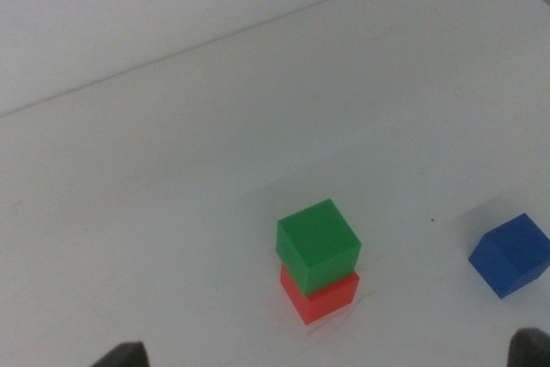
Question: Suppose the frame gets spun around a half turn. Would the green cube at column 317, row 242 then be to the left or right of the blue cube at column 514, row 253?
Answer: right

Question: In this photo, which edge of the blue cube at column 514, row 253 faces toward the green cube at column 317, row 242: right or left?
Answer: left

